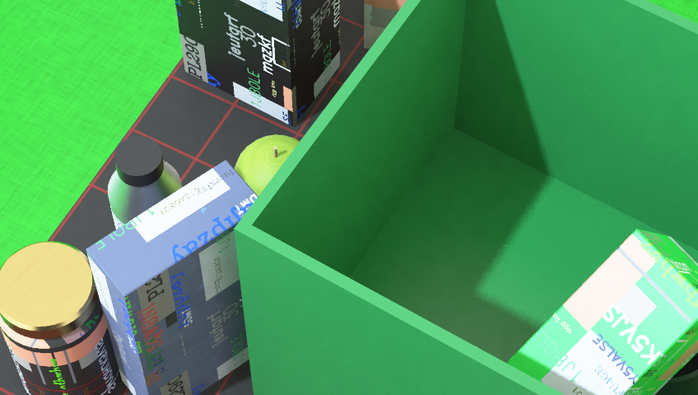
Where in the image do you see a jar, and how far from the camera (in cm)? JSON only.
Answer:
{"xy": [56, 322], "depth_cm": 97.7}

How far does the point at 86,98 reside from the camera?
2.12 metres

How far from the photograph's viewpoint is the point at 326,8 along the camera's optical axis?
44.88 inches

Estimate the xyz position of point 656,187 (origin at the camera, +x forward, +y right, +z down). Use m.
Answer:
(1.106, 0.207, -0.007)

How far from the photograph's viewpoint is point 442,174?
1170 mm

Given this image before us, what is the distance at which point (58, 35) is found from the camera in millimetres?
2176

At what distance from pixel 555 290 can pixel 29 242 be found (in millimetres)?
1038

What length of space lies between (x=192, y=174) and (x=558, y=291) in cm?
27.3

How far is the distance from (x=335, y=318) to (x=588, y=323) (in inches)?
5.53

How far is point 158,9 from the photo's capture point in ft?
7.21

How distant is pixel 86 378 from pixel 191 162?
20.4 cm

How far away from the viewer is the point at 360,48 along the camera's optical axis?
1.23m

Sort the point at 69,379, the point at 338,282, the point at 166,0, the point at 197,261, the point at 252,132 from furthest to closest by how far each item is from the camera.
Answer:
the point at 166,0
the point at 252,132
the point at 69,379
the point at 197,261
the point at 338,282

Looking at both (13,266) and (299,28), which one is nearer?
(13,266)

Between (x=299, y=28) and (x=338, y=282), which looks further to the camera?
(x=299, y=28)

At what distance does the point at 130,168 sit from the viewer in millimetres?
1026

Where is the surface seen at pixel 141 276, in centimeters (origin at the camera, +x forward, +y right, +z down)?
(92.7, -11.7, 4.5)

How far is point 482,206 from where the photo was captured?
1.16 meters
